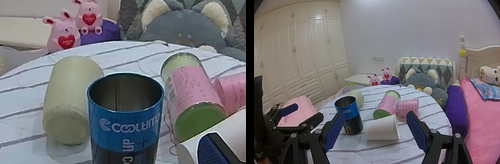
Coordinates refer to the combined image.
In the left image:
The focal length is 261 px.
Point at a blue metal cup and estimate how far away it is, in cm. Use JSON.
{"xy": [125, 134], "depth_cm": 20.1}
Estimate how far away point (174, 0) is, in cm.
102.9
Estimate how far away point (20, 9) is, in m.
1.732
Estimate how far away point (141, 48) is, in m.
0.561
